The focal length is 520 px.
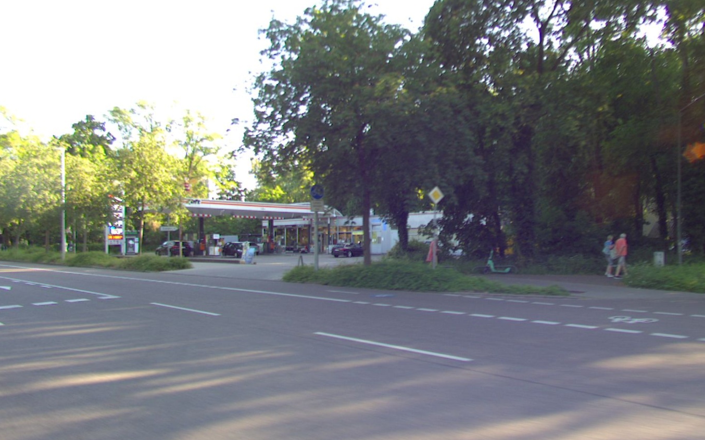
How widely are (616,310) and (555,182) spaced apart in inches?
922

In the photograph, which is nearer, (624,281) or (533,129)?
(624,281)

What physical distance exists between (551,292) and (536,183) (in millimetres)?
9833

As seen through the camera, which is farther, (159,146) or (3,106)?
(3,106)

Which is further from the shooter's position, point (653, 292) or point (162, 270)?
point (162, 270)

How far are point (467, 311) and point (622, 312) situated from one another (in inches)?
126

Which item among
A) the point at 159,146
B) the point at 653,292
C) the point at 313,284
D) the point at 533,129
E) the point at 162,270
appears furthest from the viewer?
the point at 159,146

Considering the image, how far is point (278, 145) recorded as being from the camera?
1865cm

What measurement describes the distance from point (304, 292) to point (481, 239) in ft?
43.4

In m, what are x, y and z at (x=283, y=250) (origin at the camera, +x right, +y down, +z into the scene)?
(-7.30, 3.25, 56.81)

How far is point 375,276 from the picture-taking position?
16.8 meters

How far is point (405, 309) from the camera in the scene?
434 inches

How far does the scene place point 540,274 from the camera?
68.7 feet

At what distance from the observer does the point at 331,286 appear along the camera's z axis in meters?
17.6

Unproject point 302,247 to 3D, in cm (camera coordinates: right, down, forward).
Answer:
(-633, 352, 6776)

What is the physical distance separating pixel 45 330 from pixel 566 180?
29.6 m

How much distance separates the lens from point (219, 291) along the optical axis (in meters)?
16.0

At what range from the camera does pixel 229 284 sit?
19148 millimetres

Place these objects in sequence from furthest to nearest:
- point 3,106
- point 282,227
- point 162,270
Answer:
1. point 3,106
2. point 282,227
3. point 162,270

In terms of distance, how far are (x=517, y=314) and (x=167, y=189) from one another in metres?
28.4

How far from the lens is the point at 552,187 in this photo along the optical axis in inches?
1248

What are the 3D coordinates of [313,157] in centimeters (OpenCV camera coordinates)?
(-135, -220, 1900)

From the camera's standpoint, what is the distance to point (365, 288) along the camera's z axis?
16.5 metres
